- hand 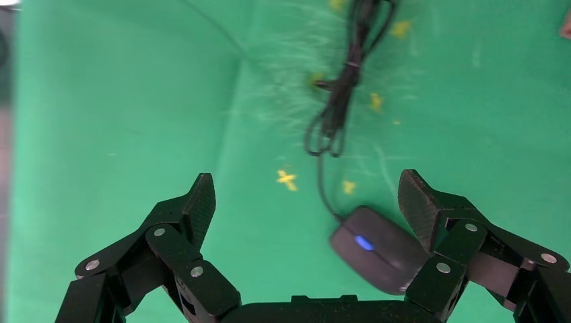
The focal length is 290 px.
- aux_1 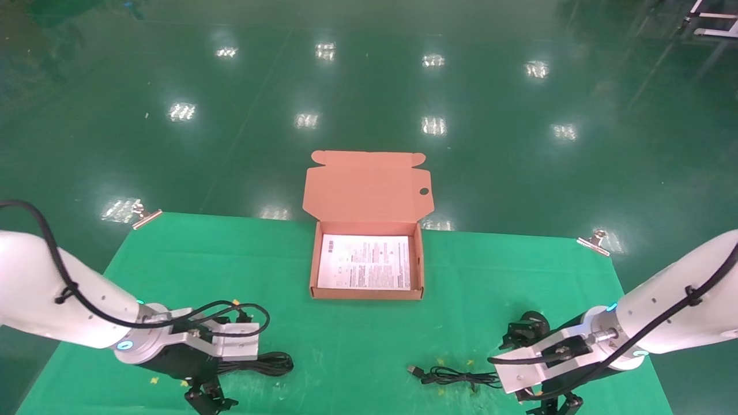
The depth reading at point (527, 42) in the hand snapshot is 243 mm.
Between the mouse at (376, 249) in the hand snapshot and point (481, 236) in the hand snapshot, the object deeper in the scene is the mouse at (376, 249) in the hand snapshot.
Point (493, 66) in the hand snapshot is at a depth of 245 mm.
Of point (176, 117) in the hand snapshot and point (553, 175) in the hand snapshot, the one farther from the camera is point (553, 175) in the hand snapshot.
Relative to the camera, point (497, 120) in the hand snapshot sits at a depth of 260 mm.
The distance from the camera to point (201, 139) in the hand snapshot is 232 mm.
